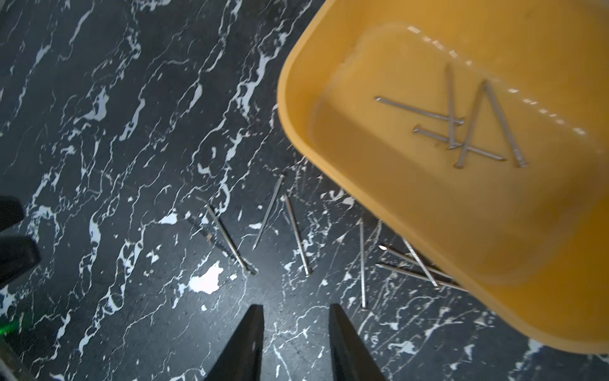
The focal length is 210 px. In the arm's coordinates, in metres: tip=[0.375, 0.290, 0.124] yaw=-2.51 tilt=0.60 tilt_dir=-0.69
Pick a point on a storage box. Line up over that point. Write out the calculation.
Storage box: at (306, 83)
Where the gripper would land: (315, 264)
Gap right in the image ≈ -0.004 m
Gap up in the image ≈ 0.144 m
Image right, in the arm's axes = (cos(yaw), sin(yaw)) = (cos(-2.51), sin(-2.51)) = (-0.807, -0.590)
Image up, in the arm's axes = (-sin(yaw), cos(yaw)) = (0.590, -0.807)
Move = gap right × image right + gap up × image up = -0.004 × (-0.807, -0.590) + 0.144 × (0.590, -0.807) = (0.088, -0.114) m
Target = tip + move = (0.375, 0.290) + (0.088, -0.114) = (0.463, 0.176) m
Distance to move = √(0.088² + (-0.114)²) = 0.144 m
Lined up to begin with (within 0.02 m)? 0.144 ≥ 0.02, so no
